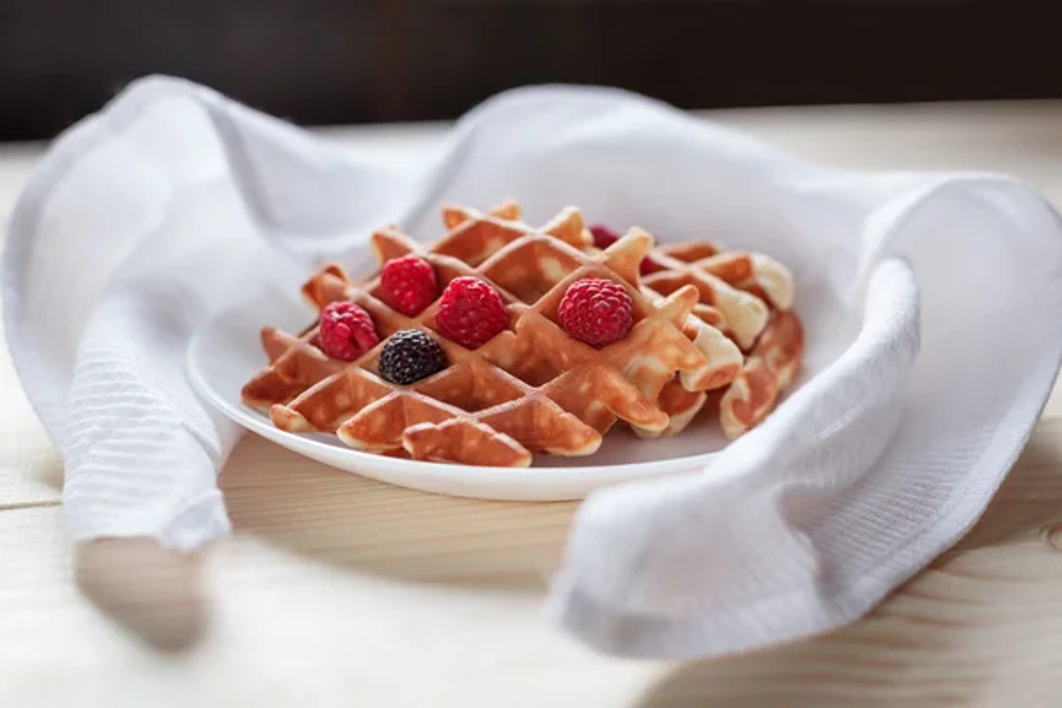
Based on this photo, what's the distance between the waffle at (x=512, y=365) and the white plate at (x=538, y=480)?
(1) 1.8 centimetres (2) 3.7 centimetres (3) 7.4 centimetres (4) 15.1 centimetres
3
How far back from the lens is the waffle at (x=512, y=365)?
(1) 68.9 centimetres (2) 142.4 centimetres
1
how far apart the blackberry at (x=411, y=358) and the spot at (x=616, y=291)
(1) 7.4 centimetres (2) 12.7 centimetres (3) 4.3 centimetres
1
